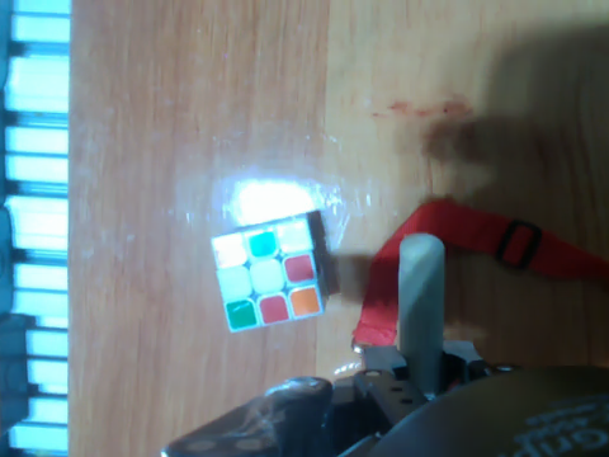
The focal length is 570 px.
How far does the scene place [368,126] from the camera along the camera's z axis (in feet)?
1.192

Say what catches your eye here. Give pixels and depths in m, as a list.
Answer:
- drumstick (421,295): 0.162 m
- strap (565,274): 0.357 m

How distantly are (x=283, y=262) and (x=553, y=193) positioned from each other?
17.7cm

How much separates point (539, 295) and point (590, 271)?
3.4cm

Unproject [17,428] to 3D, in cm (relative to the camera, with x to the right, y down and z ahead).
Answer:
(-19.5, 13.6, 39.6)

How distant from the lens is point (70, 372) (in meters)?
0.389

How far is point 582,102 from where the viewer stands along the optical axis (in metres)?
0.353

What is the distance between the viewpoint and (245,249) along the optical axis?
317mm

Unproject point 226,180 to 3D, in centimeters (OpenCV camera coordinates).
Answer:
(-5.0, -3.1, 37.2)

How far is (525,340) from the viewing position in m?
0.365

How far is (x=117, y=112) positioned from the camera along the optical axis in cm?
37.4

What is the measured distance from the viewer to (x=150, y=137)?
0.374 meters

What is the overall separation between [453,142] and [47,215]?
10.54 inches

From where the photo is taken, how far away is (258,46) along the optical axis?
36.5cm

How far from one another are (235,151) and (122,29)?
10.5 cm
